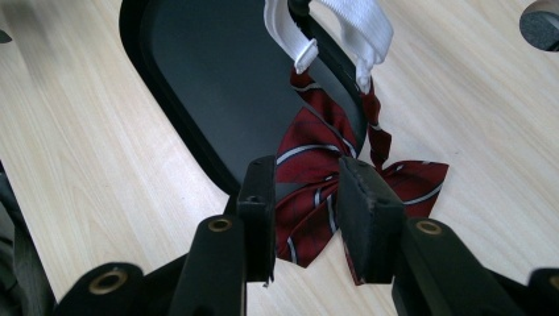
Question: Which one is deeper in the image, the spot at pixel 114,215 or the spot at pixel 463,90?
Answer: the spot at pixel 114,215

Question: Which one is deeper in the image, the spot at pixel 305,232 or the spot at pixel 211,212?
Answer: the spot at pixel 211,212

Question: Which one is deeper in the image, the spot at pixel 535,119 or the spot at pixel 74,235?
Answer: the spot at pixel 74,235

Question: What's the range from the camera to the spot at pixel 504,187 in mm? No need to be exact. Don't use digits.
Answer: two hundred twenty-four millimetres

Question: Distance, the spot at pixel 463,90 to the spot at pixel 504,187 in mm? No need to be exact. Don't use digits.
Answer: eighty-six millimetres

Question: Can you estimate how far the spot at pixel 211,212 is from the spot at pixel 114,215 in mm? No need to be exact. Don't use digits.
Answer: one hundred six millimetres

